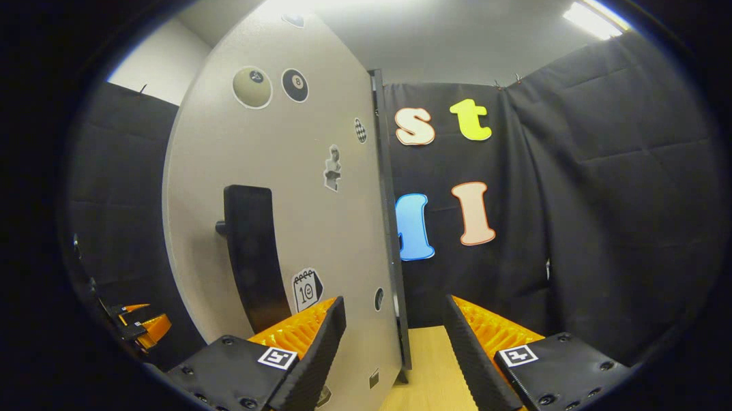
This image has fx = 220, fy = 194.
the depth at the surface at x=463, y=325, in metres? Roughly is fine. Roughly 0.09 metres
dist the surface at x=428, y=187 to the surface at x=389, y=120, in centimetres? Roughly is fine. Roughly 39 centimetres
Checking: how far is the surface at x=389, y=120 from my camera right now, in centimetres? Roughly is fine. Roughly 92 centimetres
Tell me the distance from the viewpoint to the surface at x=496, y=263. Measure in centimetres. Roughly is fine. Roughly 77 centimetres
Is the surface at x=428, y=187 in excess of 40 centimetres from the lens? Yes
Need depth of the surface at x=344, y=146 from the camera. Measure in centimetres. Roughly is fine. Roughly 28 centimetres
